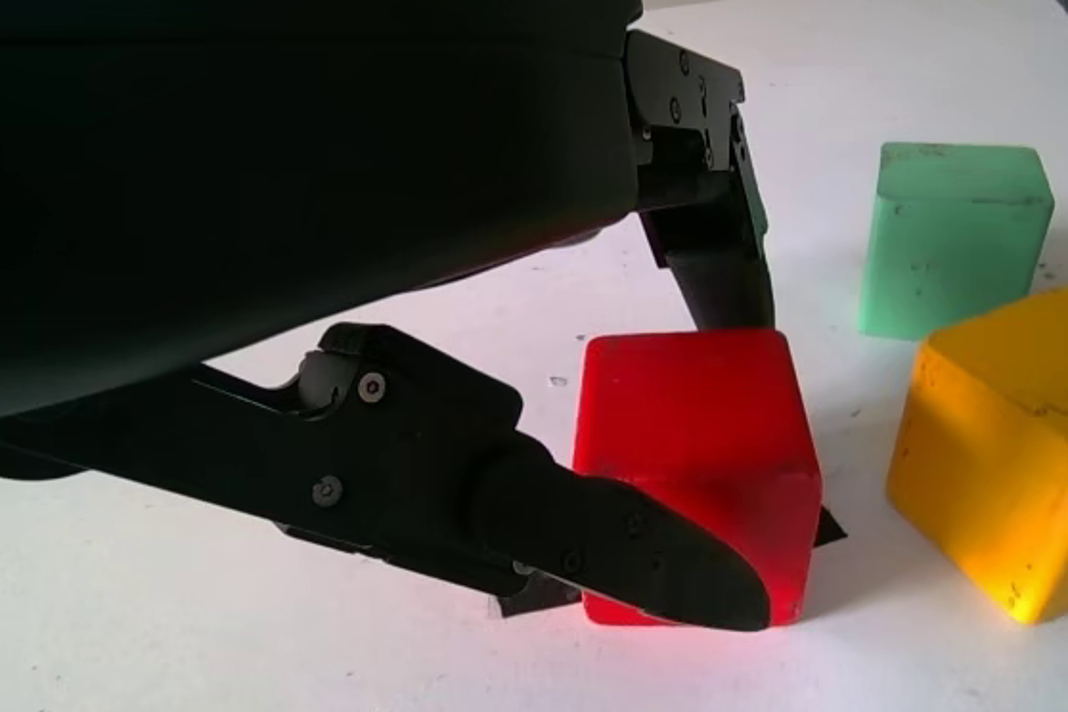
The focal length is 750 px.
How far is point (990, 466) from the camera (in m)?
0.147
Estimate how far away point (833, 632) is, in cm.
15.8
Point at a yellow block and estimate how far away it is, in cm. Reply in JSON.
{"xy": [1040, 464], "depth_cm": 13.7}
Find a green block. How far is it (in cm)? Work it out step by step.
Pixel: (963, 209)
Endpoints: (872, 231), (1039, 253)
Span in pixels = sqrt((1039 - 872)**2 + (253 - 231)**2) = 168 px
Actual span ~ 4.4 cm
Depth = focal length * actual span / span in pixels = 750 * 4.4 / 168 = 19.6 cm
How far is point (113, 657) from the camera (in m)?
0.170
